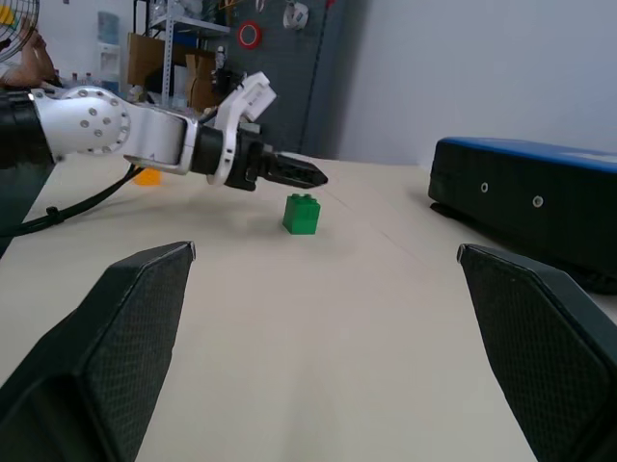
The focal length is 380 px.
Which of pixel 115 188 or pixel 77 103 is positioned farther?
pixel 115 188

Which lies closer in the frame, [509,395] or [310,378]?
[509,395]

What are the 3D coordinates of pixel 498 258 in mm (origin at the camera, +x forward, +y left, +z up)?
(83, -43, -6)

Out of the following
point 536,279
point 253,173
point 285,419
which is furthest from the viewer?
point 253,173

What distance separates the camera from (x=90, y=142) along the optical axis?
0.314 meters

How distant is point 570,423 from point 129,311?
0.245 feet

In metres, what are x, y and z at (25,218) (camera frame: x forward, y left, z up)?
(0.350, 0.258, 0.010)

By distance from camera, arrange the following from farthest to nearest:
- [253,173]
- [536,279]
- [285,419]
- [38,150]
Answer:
1. [253,173]
2. [38,150]
3. [285,419]
4. [536,279]

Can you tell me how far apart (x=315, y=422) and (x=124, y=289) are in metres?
0.169

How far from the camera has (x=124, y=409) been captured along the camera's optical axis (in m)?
0.062

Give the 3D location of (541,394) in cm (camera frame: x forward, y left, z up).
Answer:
(6.7, -4.2, -2.9)

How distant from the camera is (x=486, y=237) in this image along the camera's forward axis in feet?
1.731

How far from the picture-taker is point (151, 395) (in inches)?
2.86

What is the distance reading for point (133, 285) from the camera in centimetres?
6.8

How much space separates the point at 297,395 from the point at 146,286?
0.171 m

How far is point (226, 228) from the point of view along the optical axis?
1.352ft

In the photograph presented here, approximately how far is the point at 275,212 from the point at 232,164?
12.3 centimetres

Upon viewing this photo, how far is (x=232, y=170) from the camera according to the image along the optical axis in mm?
379

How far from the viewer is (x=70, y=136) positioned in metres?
0.304

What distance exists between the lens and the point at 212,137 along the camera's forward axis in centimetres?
36.1

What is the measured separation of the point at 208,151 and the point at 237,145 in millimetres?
29

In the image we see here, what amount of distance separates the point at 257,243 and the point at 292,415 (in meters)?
0.214

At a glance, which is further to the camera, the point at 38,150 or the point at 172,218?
the point at 172,218
